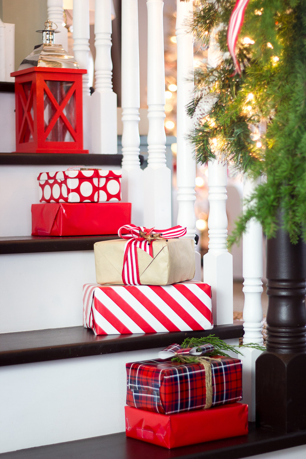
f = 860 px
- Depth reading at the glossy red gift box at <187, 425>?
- 1.60 meters
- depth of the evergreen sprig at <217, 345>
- 1.78 meters
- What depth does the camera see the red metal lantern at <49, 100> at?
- 2.01 meters
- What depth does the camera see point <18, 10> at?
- 2.41 meters
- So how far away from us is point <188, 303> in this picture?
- 1.79 meters
